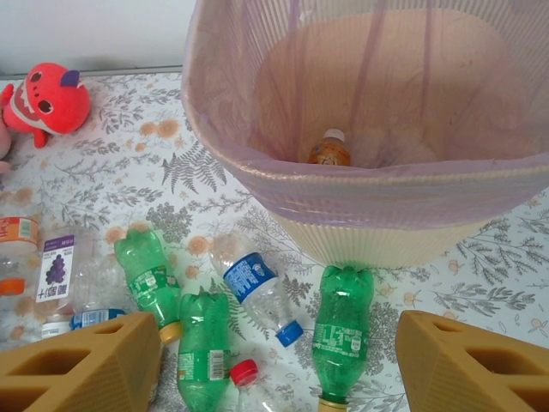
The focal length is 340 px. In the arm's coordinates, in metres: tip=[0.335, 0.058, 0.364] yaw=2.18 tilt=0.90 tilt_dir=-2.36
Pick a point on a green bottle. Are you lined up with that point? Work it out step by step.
Green bottle: pixel (343, 330)
Going straight down, the gripper lands at: (334, 348)
Error right in the picture ≈ 0.010 m
Error up in the picture ≈ 0.018 m
Picture right, in the arm's axes = (cos(yaw), sin(yaw)) = (cos(2.18), sin(2.18)) = (-0.572, 0.820)
Picture up, in the arm's axes = (-sin(yaw), cos(yaw)) = (-0.820, -0.572)
Move = error right * picture right + error up * picture up = 0.010 * (-0.572, 0.820) + 0.018 * (-0.820, -0.572) = (-0.020, -0.002) m
New position = tip + move = (0.335, 0.058) + (-0.020, -0.002) = (0.315, 0.056) m
Length of the move = sqrt((-0.020)^2 + (-0.002)^2) = 0.02010 m
Lined up (within 0.02 m)? 0.02010 >= 0.02, so no
